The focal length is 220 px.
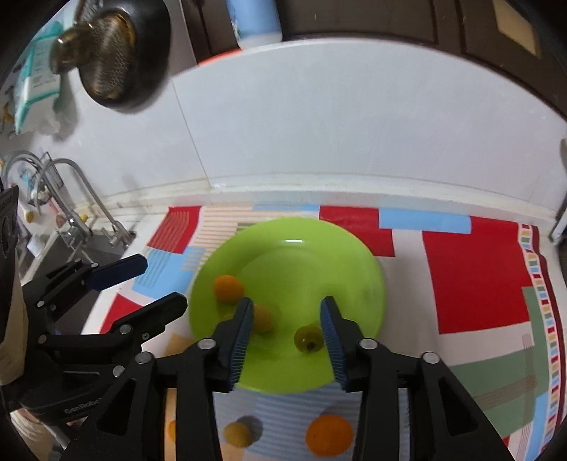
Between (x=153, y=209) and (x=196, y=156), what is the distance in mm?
189

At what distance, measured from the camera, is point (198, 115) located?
0.835 feet

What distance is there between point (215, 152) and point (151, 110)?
0.452ft

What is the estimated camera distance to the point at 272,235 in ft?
0.953

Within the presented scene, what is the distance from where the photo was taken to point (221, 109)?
244 millimetres

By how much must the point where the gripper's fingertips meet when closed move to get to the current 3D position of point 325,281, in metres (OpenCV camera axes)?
(0.043, 0.006, 0.113)

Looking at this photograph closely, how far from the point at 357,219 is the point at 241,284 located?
17.7cm

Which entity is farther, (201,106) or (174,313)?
(201,106)

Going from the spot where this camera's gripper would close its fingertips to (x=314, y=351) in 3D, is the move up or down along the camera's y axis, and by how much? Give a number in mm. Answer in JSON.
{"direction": "down", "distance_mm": 63}

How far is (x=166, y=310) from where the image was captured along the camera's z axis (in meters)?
0.112

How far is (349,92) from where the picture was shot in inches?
7.88

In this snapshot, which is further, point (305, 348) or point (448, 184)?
point (448, 184)

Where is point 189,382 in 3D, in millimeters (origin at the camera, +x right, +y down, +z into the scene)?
(-32, 45, 55)

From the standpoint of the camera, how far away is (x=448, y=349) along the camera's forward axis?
0.536 feet

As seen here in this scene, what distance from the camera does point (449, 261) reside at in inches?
9.05

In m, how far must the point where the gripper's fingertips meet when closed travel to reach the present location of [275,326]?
0.101

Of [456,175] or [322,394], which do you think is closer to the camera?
[322,394]

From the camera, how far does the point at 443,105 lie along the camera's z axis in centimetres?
17.1

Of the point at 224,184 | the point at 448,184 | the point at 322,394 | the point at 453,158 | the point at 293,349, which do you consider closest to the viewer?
the point at 322,394

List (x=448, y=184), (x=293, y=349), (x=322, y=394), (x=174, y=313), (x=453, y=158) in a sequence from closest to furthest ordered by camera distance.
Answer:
1. (x=174, y=313)
2. (x=322, y=394)
3. (x=293, y=349)
4. (x=453, y=158)
5. (x=448, y=184)

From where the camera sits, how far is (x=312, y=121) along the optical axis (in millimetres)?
239

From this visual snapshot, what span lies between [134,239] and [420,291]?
0.509 meters

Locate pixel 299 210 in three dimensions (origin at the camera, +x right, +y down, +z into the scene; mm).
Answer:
(19, -50, 316)

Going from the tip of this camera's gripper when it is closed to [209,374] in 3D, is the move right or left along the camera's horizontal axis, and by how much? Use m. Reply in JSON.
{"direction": "left", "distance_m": 0.029}

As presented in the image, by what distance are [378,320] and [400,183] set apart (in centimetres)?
19.3

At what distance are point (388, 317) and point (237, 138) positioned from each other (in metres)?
0.297

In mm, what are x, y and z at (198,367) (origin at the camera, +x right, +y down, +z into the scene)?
(-31, 43, 63)
